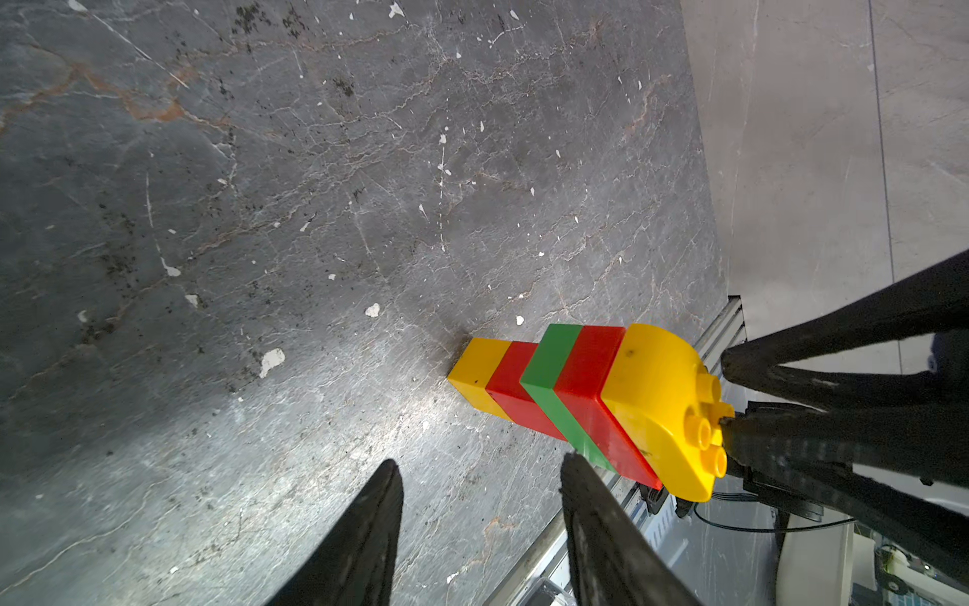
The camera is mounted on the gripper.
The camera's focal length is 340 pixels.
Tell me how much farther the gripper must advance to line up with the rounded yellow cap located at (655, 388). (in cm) 2.4 centimetres
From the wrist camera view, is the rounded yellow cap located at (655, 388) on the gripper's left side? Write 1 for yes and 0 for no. 0
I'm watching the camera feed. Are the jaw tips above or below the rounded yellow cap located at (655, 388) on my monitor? below
